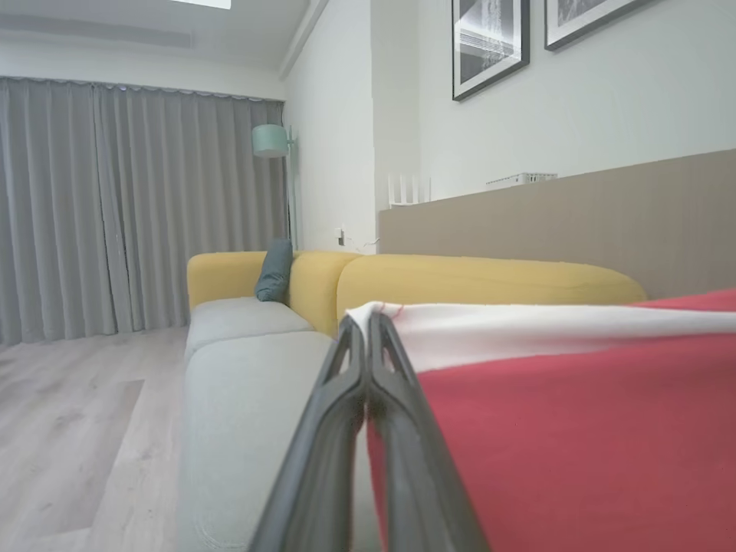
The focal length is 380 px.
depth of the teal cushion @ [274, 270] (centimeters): 245
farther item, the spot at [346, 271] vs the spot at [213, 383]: spot at [346, 271]
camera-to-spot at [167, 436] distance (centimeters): 141
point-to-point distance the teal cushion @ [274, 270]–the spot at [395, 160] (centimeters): 105
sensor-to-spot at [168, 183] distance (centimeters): 333
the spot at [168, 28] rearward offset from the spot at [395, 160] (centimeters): 94
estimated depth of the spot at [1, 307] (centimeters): 282
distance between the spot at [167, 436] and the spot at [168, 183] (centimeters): 260
